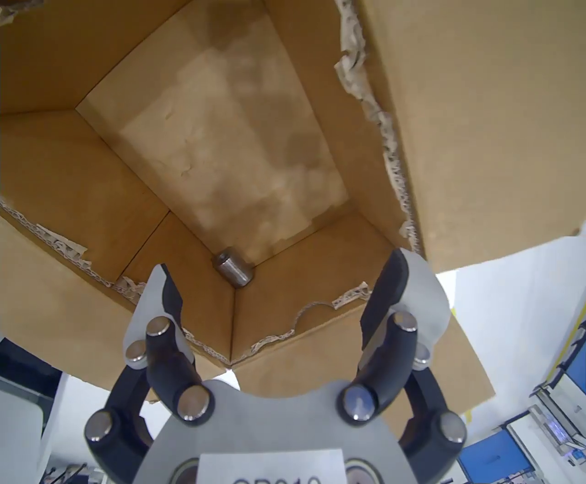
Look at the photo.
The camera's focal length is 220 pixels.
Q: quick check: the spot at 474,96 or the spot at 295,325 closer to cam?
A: That's the spot at 474,96.
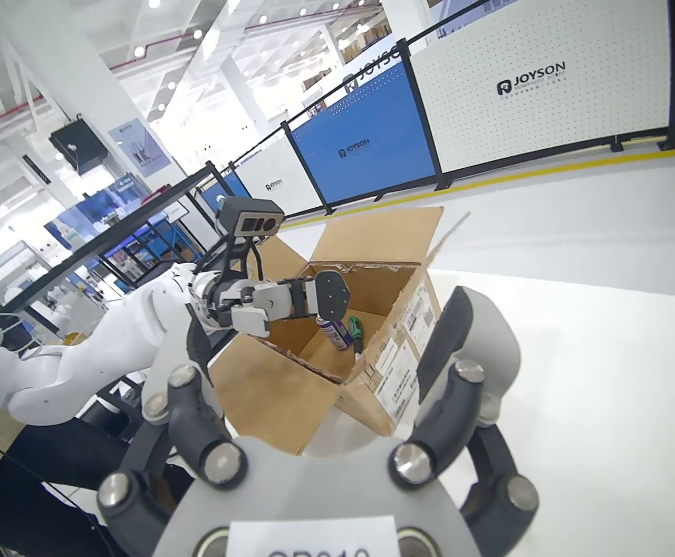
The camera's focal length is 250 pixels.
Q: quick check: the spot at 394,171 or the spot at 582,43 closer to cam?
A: That's the spot at 582,43.
